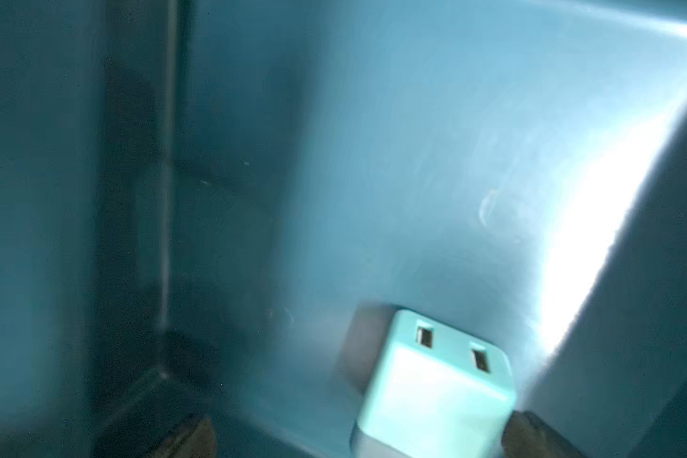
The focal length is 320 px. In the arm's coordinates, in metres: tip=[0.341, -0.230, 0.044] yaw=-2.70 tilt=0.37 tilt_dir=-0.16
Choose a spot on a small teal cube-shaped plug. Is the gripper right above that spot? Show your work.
Small teal cube-shaped plug: pixel (435, 398)
Where the gripper would land: (362, 415)
Offset right in the picture ≈ 0.022 m
Offset up in the picture ≈ 0.011 m
Picture right, in the arm's axes = (cos(yaw), sin(yaw)) = (cos(-2.70), sin(-2.70)) = (-0.904, -0.427)
Picture up, in the arm's axes = (-sin(yaw), cos(yaw)) = (0.427, -0.904)
Move = offset right · picture right + offset up · picture up = 0.022 · (-0.904, -0.427) + 0.011 · (0.427, -0.904) = (-0.015, -0.019) m
New position = tip + move = (0.341, -0.230) + (-0.015, -0.019) = (0.326, -0.249) m
Distance to move = √((-0.015)² + (-0.019)²) = 0.024 m
Lined up (within 0.02 m)? 0.024 ≥ 0.02, so no
